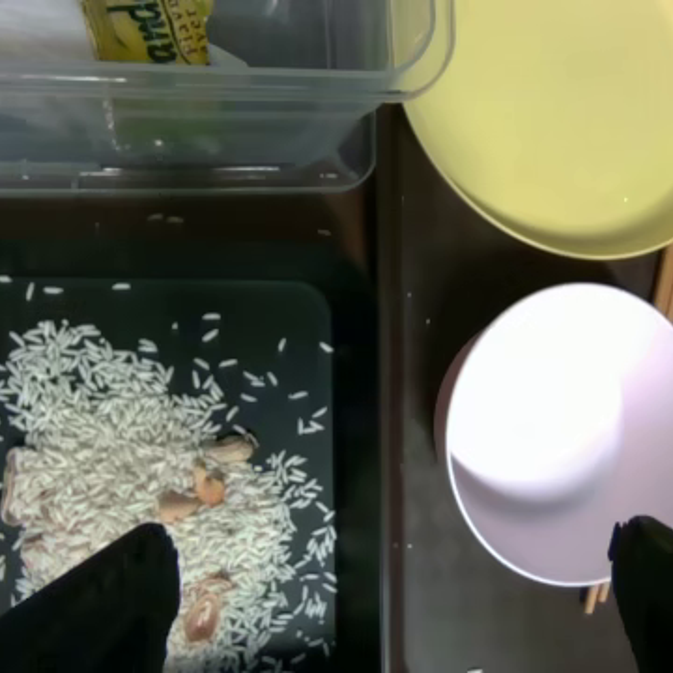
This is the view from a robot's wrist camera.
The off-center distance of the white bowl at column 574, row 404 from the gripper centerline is 0.088 m to the right.
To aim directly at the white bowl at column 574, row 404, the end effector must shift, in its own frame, down.
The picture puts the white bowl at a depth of 0.287 m.
